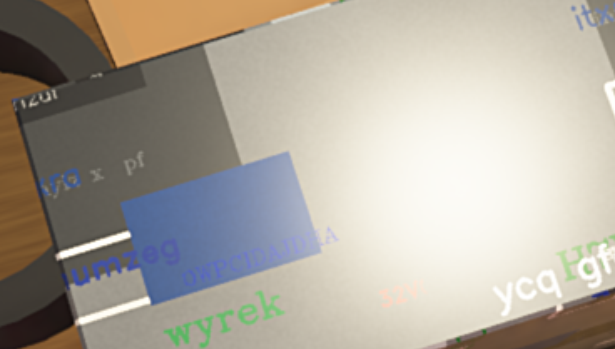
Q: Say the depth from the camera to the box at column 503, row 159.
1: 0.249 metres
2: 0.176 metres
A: 1
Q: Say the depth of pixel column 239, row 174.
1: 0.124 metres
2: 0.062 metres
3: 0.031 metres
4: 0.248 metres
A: 4
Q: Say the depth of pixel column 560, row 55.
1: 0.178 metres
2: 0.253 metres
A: 2
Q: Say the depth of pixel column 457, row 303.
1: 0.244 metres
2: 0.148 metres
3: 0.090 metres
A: 1
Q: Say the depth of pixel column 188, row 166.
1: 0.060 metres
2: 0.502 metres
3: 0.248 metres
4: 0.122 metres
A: 3
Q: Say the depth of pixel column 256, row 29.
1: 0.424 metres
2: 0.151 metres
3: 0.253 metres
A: 3
